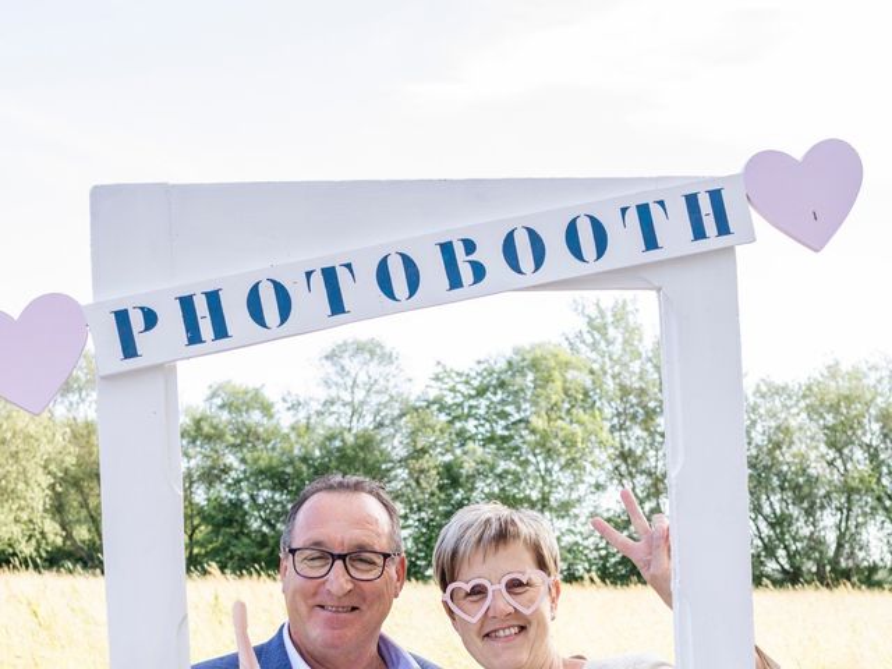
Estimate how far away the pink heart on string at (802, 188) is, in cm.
261.1
